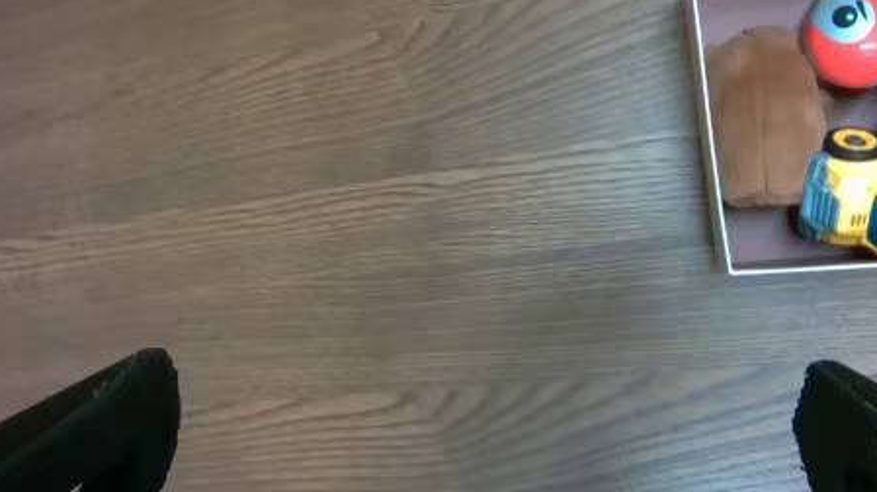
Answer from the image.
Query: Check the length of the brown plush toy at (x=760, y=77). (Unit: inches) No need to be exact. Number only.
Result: 4
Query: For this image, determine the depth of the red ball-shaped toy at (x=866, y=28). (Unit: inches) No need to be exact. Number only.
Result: 13
